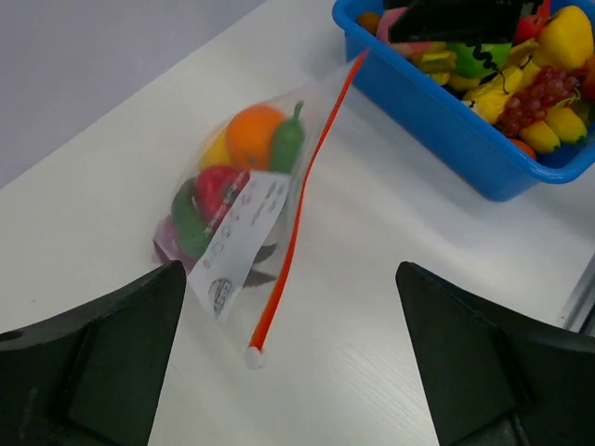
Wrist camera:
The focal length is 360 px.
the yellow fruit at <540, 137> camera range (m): 0.504
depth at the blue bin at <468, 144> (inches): 18.7
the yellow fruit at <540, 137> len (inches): 1.9
